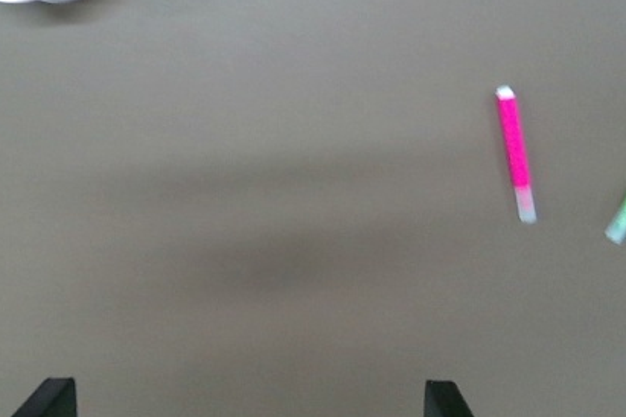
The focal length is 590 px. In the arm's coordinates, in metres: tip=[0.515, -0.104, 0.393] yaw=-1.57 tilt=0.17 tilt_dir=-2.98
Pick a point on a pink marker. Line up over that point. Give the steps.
Pink marker: pixel (509, 117)
Where the gripper would land: (266, 130)
Error right in the picture ≈ 0.224 m
Error up in the picture ≈ 0.009 m
Picture right, in the arm's axes = (cos(yaw), sin(yaw)) = (cos(-1.57), sin(-1.57)) = (0.001, -1.000)
Picture up, in the arm's axes = (-sin(yaw), cos(yaw)) = (1.000, 0.001)
Move = error right × picture right + error up × picture up = 0.224 × (0.001, -1.000) + 0.009 × (1.000, 0.001) = (0.009, -0.224) m
Target = tip + move = (0.515, -0.104) + (0.009, -0.224) = (0.524, -0.328) m
Distance to move = √(0.009² + (-0.224)²) = 0.224 m
Lined up to begin with (within 0.02 m)? 0.224 ≥ 0.02, so no
